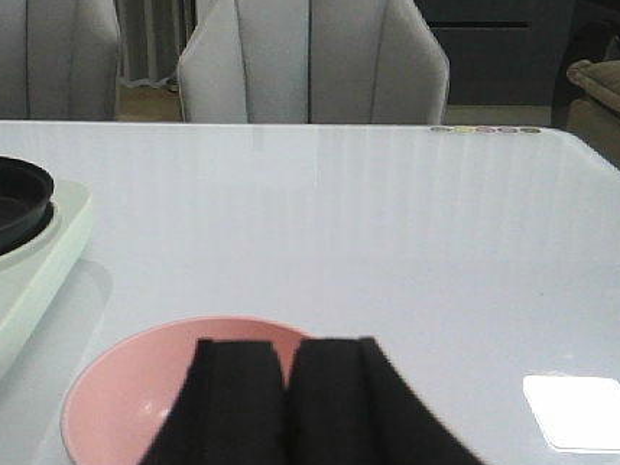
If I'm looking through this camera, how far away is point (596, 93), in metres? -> 1.659 metres.
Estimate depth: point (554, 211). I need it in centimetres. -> 67.6 centimetres.
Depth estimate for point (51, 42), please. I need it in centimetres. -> 150.3 centimetres.
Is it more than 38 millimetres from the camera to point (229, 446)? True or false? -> True.
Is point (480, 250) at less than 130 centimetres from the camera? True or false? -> True.
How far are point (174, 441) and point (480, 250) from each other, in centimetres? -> 53.7 centimetres.
